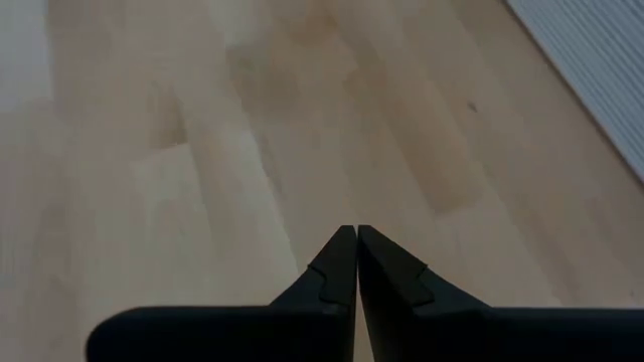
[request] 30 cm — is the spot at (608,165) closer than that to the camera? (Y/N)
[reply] Y
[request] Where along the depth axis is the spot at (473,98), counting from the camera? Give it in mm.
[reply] approx. 224 mm
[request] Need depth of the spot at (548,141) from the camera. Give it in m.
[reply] approx. 0.212 m
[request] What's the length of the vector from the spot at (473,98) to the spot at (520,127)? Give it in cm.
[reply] approx. 3.6 cm
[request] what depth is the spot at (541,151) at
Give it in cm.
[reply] approx. 21.0 cm
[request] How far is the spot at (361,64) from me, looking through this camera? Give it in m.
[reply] approx. 0.237 m
